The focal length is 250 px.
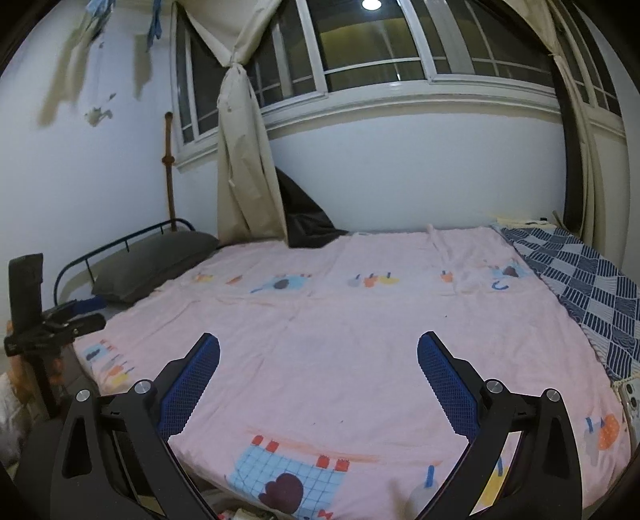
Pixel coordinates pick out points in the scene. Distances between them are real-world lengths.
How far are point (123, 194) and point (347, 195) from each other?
111.8 cm

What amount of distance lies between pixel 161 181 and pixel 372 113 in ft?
3.812

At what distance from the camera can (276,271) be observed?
0.750 m

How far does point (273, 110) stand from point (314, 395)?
3.580 feet

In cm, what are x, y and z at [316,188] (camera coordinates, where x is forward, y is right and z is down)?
(102.9, 0.5, -33.7)

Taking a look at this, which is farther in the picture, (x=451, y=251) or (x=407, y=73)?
(x=407, y=73)

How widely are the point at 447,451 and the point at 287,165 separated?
1.097 meters

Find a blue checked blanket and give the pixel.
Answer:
(588, 288)

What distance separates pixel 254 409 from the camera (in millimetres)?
276

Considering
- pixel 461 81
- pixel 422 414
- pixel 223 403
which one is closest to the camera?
pixel 422 414

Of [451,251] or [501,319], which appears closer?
[501,319]

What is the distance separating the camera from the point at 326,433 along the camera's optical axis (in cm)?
23.2

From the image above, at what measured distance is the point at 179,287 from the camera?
0.759m

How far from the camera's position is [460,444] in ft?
0.566

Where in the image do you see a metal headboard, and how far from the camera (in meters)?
(118,242), 0.898 meters

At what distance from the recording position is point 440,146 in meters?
0.775

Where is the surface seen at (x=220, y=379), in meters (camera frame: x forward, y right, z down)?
(0.336, -0.148, 0.175)

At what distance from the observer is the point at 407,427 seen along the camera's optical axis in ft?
0.709

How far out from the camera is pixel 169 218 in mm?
1230
